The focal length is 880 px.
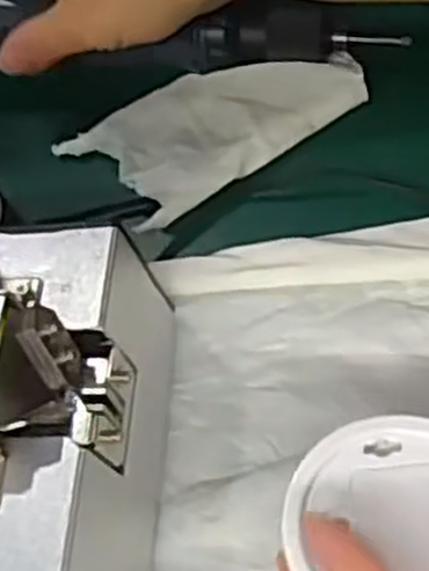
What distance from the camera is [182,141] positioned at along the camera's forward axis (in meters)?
0.407

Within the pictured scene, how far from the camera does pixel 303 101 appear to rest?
0.402m

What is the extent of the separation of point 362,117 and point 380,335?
0.108m

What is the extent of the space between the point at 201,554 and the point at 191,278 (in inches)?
4.21

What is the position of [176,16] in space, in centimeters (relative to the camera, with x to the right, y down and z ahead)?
(-1.6, -11.4, 36.7)

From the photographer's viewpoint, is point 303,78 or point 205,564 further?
point 303,78

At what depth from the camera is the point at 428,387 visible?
33.9 cm

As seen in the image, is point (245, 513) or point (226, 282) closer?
point (245, 513)

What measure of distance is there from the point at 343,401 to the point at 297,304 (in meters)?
0.045

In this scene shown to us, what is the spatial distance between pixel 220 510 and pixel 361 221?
5.09 inches

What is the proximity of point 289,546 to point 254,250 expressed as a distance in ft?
0.454

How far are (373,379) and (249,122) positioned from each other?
0.130 meters

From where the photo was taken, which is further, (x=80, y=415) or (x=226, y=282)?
(x=226, y=282)

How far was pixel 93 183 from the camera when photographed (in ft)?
1.356

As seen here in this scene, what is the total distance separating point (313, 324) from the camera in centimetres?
35.9

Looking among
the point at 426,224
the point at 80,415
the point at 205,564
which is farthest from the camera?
the point at 426,224

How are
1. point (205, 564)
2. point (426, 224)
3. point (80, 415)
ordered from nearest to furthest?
point (80, 415), point (205, 564), point (426, 224)

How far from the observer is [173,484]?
34.5 centimetres

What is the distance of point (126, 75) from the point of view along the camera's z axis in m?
0.422

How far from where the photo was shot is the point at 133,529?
343 mm

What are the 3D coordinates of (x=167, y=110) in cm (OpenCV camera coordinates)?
(-2.2, -8.3, 41.4)

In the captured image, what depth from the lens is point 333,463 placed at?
27.6cm

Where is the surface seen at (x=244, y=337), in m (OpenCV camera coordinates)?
(0.012, 0.021, 0.367)
